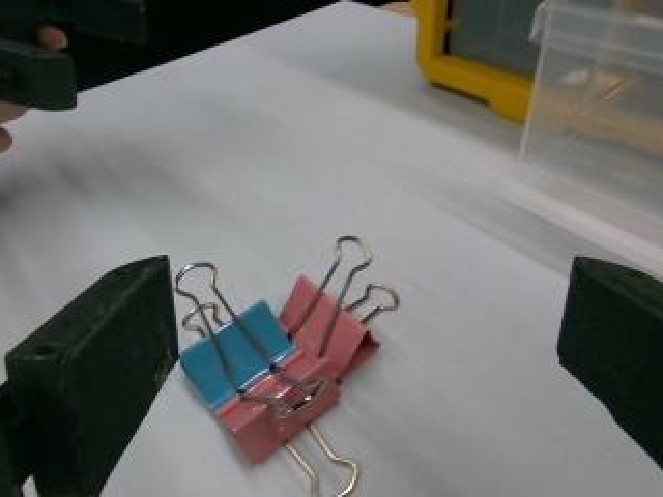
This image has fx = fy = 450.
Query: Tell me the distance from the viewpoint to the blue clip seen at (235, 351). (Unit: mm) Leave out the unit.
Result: 182
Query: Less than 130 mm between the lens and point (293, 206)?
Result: No
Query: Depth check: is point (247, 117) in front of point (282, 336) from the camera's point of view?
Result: No
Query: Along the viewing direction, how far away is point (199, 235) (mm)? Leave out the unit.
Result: 259
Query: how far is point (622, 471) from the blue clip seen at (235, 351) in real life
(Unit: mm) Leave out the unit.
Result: 144
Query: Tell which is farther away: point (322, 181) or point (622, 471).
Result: point (322, 181)
